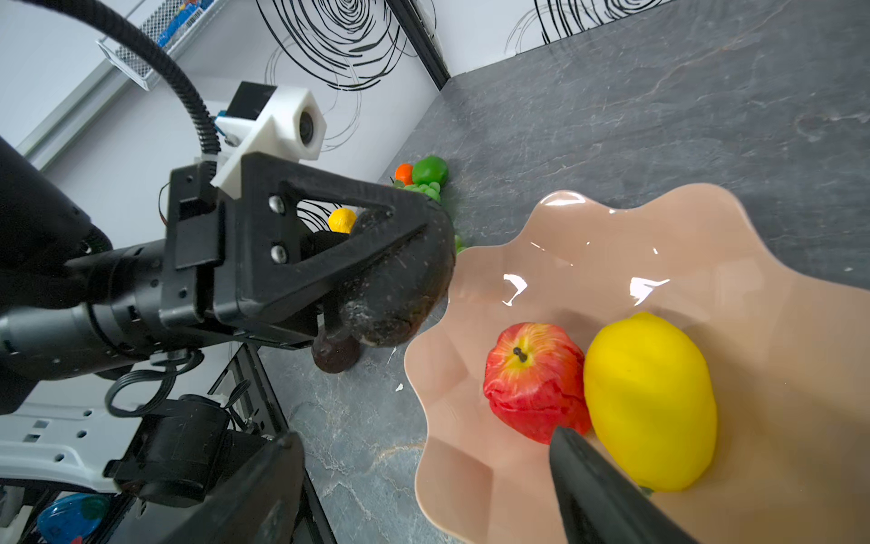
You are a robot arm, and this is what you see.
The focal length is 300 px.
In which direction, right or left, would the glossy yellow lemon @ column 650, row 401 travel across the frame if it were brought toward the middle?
left
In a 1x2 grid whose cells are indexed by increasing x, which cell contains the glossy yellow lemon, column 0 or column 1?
column 1
